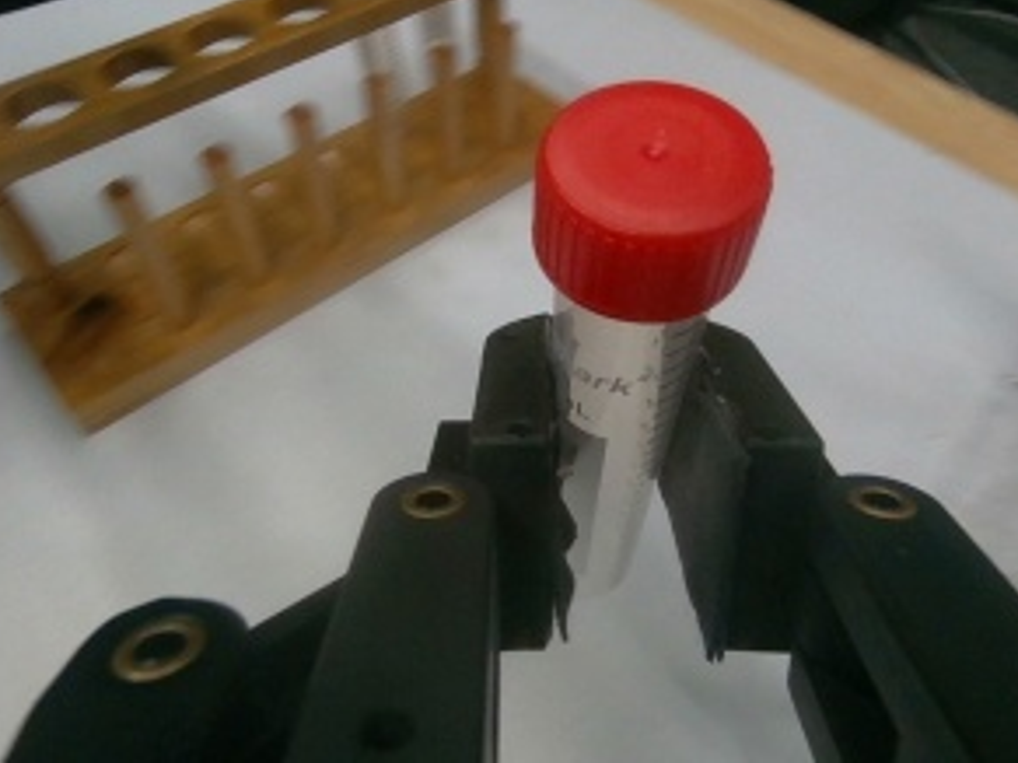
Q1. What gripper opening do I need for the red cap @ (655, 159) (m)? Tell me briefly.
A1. 0.016m wide.

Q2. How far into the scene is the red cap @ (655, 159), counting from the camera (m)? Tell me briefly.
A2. Close to 0.053m.

